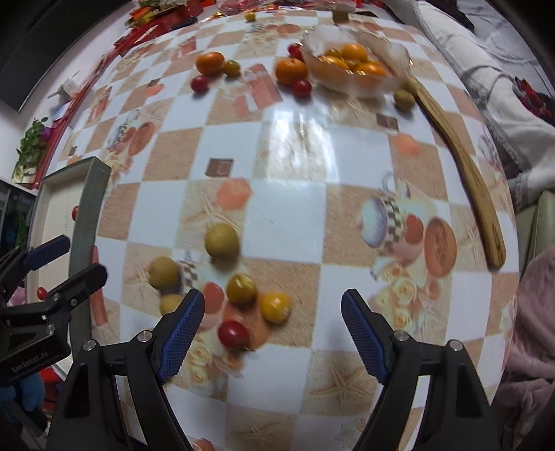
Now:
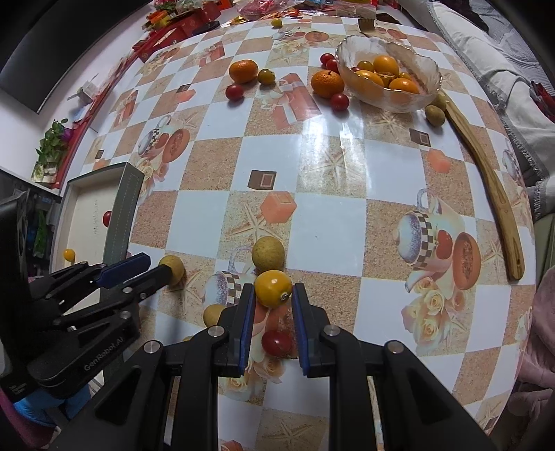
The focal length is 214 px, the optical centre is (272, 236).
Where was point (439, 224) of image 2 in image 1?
[407, 208]
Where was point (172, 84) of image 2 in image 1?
[144, 79]
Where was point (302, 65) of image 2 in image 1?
[269, 55]
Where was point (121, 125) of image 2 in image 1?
[94, 121]
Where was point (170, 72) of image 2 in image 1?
[143, 67]
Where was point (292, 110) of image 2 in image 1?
[254, 98]
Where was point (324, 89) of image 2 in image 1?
[286, 76]
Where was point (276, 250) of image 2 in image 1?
[228, 237]
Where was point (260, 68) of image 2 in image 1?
[226, 59]
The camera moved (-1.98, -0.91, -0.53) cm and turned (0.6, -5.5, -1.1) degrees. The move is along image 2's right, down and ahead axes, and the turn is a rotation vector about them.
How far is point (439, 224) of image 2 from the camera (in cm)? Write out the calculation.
In image 1: (407, 208)
Lens distortion: too large to triangulate
Depth ≈ 14.9 cm
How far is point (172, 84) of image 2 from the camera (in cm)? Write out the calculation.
In image 1: (144, 79)
Lens distortion: too large to triangulate
Depth ≈ 28.1 cm
